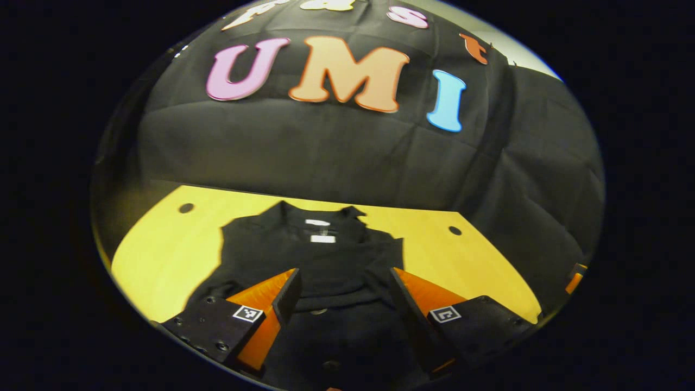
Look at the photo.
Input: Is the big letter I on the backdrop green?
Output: No, it's blue.
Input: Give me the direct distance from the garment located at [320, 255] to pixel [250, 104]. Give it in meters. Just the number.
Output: 0.527
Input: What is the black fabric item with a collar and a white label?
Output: It is a piece of clothing that looks like a collared shirt.
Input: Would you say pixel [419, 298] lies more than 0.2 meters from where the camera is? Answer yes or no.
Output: No
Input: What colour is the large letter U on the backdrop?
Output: Pink
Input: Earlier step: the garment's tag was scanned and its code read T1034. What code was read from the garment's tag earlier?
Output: The code read from the tag was T1034.
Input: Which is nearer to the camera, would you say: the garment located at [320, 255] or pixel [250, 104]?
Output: garment located at [320, 255]
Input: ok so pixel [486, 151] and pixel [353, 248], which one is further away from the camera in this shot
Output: pixel [486, 151]
